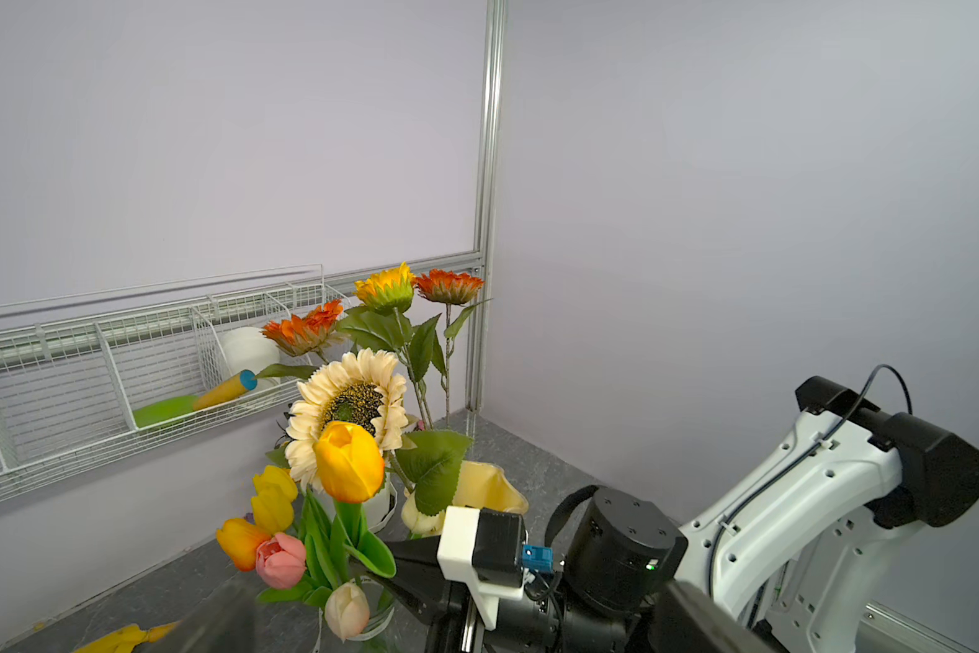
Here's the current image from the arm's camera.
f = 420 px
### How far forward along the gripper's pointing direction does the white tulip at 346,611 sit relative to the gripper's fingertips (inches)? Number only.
5.7

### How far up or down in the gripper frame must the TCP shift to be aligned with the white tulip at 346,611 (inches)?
8.4 down

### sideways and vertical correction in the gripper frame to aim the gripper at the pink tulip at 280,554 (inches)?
5.2 left / 7.3 down

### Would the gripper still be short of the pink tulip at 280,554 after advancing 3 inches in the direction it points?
yes

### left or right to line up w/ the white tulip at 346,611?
left

